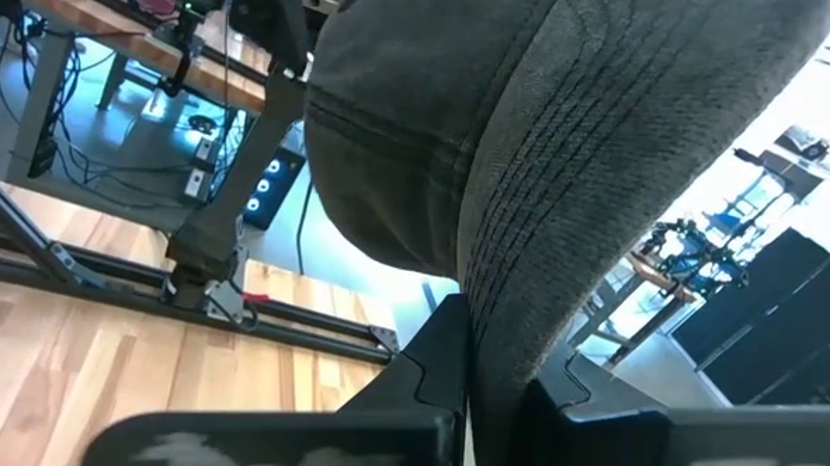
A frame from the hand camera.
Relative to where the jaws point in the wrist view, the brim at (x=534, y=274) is 1 inch up.
